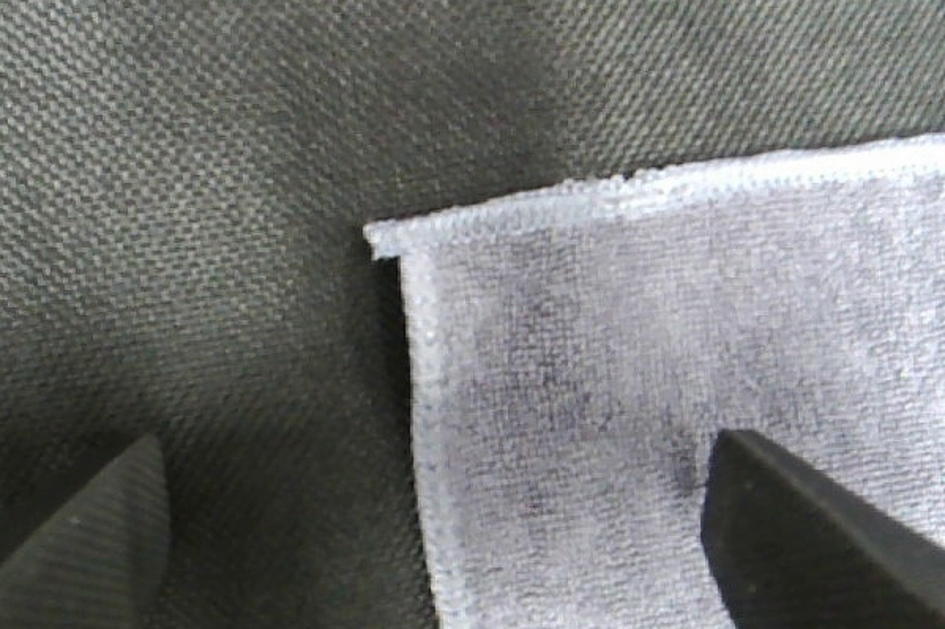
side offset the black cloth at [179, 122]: Left: 40 mm.
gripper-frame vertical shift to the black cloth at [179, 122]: Up: 53 mm.
